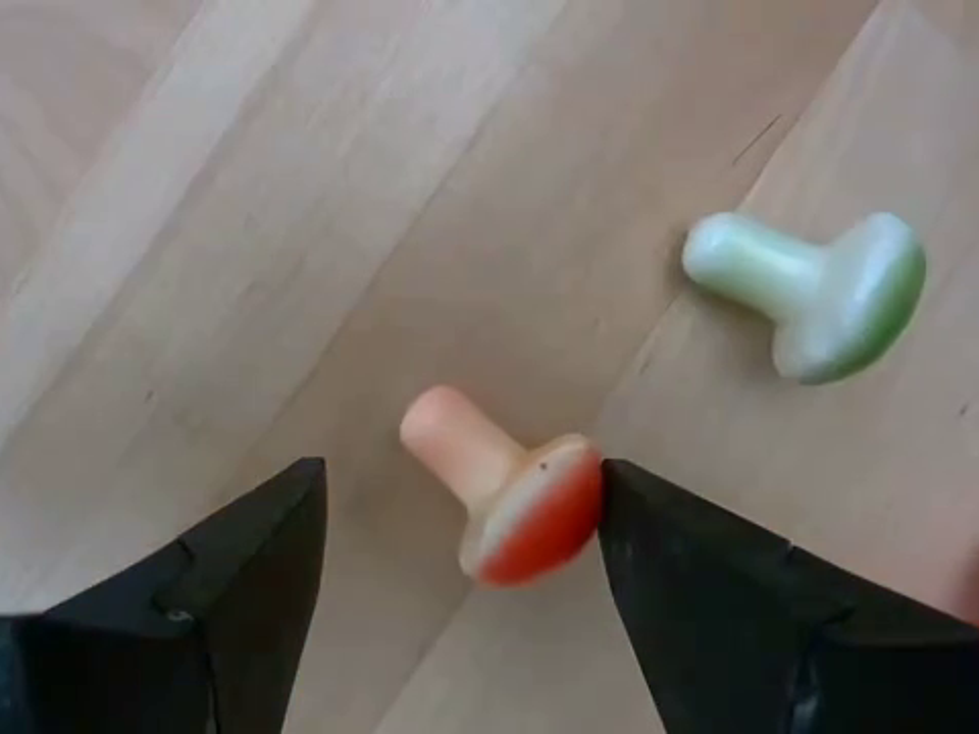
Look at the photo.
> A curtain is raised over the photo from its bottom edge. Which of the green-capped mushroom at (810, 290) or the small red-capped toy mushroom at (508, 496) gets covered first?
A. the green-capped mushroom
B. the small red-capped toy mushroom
B. the small red-capped toy mushroom
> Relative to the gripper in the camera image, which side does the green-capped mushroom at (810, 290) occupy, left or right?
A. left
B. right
B. right
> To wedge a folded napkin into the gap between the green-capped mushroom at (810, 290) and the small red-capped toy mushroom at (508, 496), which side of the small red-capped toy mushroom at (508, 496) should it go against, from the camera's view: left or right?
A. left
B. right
B. right
